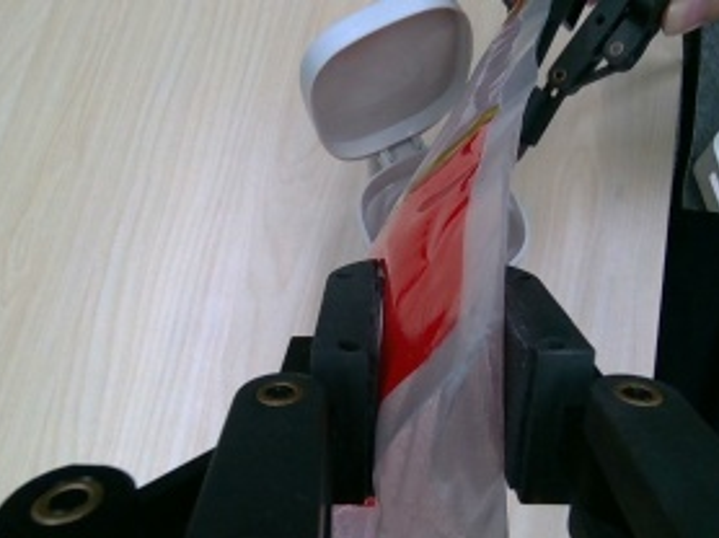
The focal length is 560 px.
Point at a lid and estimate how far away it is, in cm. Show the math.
Pixel: (386, 60)
Edges: (312, 110), (469, 32)
Size in pixels = √((469 - 312)² + (110 - 32)²) = 175 px
Actual size ≈ 7.5 cm
Distance = focal length · actual size / size in pixels = 560 · 7.5 / 175 = 24.0 cm
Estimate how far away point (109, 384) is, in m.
0.364
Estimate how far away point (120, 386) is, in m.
0.363
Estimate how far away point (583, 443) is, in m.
0.084
